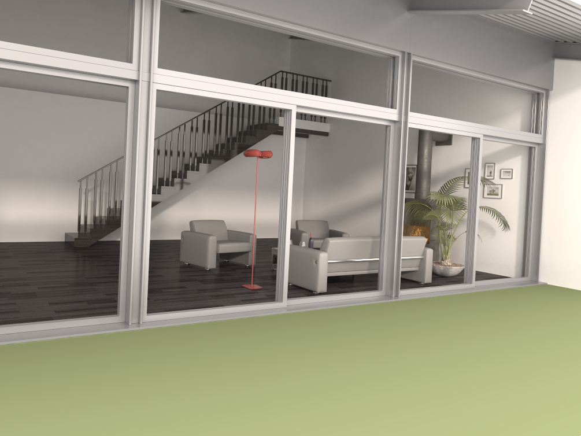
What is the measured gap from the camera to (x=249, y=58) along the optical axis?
45.1 ft

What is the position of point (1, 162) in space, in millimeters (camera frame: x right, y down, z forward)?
(-5591, -1069, 9884)

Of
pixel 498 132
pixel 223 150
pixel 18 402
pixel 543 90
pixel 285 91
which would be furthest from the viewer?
pixel 223 150

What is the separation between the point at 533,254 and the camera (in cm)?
825

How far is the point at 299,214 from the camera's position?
543 inches

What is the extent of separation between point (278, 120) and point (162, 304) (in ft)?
24.2

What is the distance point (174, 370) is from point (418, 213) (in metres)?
6.34

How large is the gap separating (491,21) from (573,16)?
1.34 metres

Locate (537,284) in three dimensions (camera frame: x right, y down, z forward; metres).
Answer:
(3.84, 1.03, 8.00)

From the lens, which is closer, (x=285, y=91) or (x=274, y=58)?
(x=285, y=91)

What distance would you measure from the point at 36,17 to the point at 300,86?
6565mm

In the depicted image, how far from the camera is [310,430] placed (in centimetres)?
285

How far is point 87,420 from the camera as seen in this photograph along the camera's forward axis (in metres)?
2.84

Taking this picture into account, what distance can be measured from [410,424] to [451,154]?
297 inches

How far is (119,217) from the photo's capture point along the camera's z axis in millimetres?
10216

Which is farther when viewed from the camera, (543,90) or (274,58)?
(274,58)

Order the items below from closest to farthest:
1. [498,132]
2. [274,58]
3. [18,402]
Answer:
[18,402]
[498,132]
[274,58]

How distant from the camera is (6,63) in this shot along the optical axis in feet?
13.3

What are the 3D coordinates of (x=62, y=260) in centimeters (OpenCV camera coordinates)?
(-362, 67, 817)

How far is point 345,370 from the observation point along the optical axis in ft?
12.5

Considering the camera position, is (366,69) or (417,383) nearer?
(417,383)

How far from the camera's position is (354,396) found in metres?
3.33

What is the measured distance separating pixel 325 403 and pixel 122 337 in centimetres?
197
